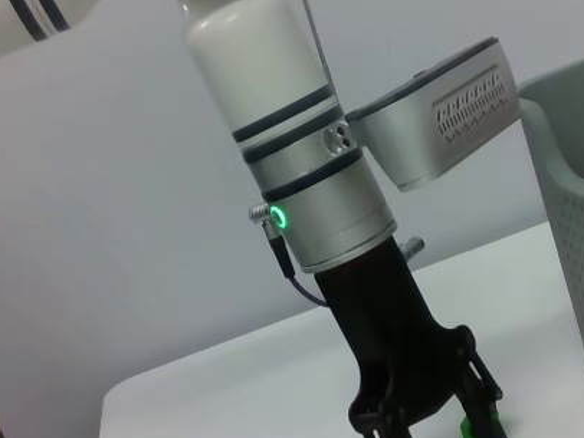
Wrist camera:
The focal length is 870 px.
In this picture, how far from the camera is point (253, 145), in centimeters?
roughly 44.3 centimeters
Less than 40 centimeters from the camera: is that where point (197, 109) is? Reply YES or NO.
NO
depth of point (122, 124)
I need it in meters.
roughly 0.780 meters
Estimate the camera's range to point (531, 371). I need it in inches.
roughly 23.1 inches
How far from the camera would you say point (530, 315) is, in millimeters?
roughly 663 millimeters
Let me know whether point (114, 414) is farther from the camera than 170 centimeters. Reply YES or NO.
NO
